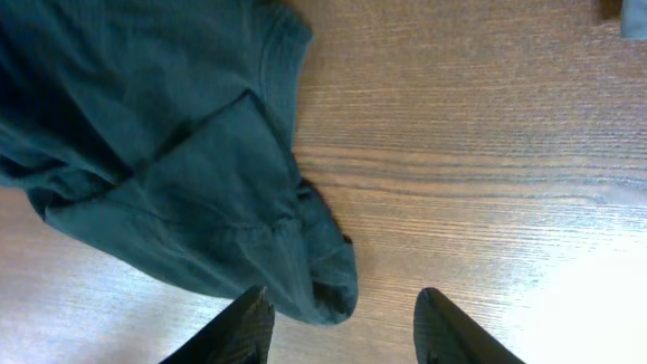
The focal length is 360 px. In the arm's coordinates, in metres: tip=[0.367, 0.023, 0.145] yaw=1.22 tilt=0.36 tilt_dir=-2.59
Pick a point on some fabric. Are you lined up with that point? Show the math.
Fabric: pixel (145, 60)
Spot straight below the gripper: (410, 179)
Offset right in the picture ≈ -0.202 m
Offset up in the picture ≈ 0.080 m
Picture right, in the arm's axes = (cos(yaw), sin(yaw)) = (cos(1.22), sin(1.22)) = (0.344, 0.939)
Picture up, in the arm's axes = (-sin(yaw), cos(yaw)) = (-0.939, 0.344)
Move = offset right × picture right + offset up × picture up = -0.202 × (0.344, 0.939) + 0.080 × (-0.939, 0.344) = (-0.145, -0.162) m
Goal = tip + move = (0.367, 0.023) + (-0.145, -0.162) = (0.222, -0.139) m
Length of the move = √((-0.145)² + (-0.162)²) = 0.217 m
Lined up (within 0.02 m)? 0.217 ≥ 0.02, so no
